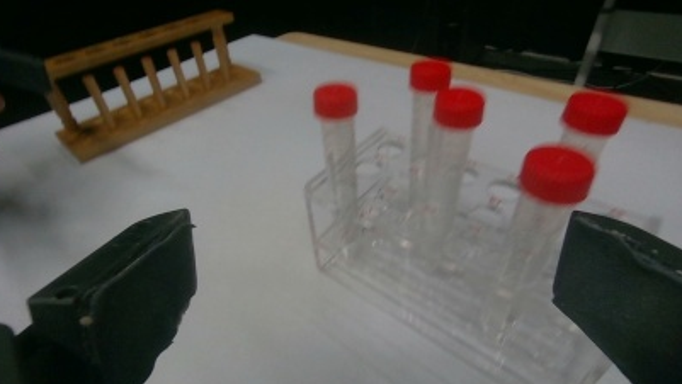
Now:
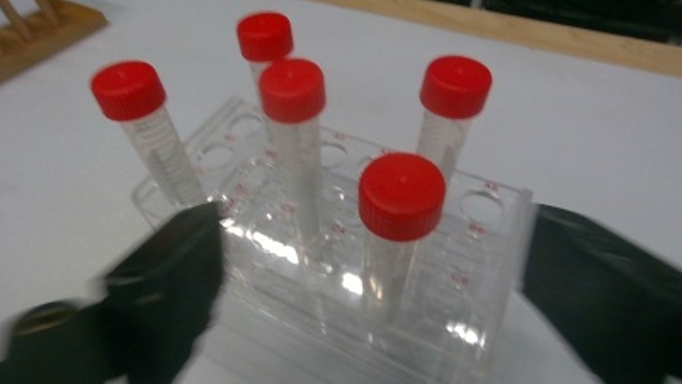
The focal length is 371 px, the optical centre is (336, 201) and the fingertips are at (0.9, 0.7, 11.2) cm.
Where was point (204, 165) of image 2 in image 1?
[359, 172]
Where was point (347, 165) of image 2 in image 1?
[477, 187]
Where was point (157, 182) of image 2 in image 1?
[329, 176]
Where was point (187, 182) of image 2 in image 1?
[346, 182]
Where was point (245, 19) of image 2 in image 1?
[417, 64]
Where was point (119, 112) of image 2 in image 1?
[328, 113]
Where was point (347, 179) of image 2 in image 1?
[470, 202]
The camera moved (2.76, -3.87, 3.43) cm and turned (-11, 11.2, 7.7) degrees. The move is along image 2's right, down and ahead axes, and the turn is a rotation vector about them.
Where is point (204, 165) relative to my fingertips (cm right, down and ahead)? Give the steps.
In image 1: (359, 172)
Lens distortion: small
Without the rotation = (359, 172) rotated by (11, -11.2, -7.7) degrees = (276, 100)
Parallax in x = 276 - 204 = 72 px
Pixels from centre = 276 - 336 = -60 px
Depth = (focal length * move right - pixels from centre * move ahead) / parallax = (371 * 2.76 - (-60) * 3.43) / 72 = (1023.96 - (-205.8)) / 72 = 1229.76 / 72 = 17.1 cm
Right of the camera = (x - centre x) * depth / focal length = (204 - 336) * 17.1 / 371 = -6.1 cm
Down from the camera = (y - centre y) * depth / focal length = (165 - 201) * 17.1 / 371 = -1.7 cm
Offset = (right, down, depth) - fingertips = (-6.1, -1.7, 17.1) - (0.9, 0.7, 11.2) = (-7.0, -2.4, 5.9) cm
Would the fingertips close on that exact spot? no
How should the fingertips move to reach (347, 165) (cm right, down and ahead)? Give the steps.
In image 1: (477, 187)
Lens distortion: small
Without the rotation = (477, 187) rotated by (11, -11.2, -7.7) degrees = (394, 103)
Parallax in y = 103 - 165 = -62 px
Pixels from centre = 103 - 201 = -98 px
Depth = (focal length * move down - pixels from centre * move ahead) / parallax = (371 * (-3.87) - (-98) * 3.43) / (-62) = (-1435.77 - (-336.14)) / (-62) = -1099.63 / (-62) = 17.7 cm
Right of the camera = (x - centre x) * depth / focal length = (347 - 336) * 17.7 / 371 = 0.5 cm
Down from the camera = (y - centre y) * depth / focal length = (165 - 201) * 17.7 / 371 = -1.7 cm
Offset = (right, down, depth) - fingertips = (0.5, -1.7, 17.7) - (0.9, 0.7, 11.2) = (-0.4, -2.4, 6.5) cm
Would the fingertips close on that exact spot? no
